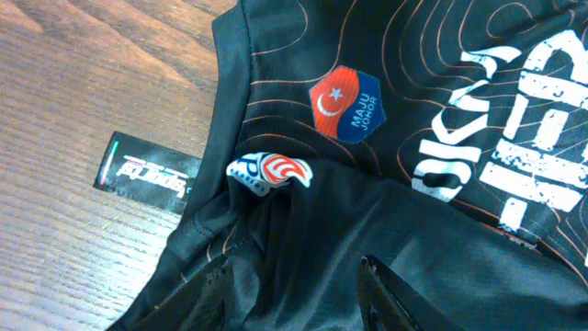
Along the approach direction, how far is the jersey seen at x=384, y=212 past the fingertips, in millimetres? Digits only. 44
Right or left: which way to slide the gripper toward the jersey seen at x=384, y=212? right
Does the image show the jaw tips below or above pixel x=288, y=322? above
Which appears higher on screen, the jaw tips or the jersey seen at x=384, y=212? the jersey seen at x=384, y=212
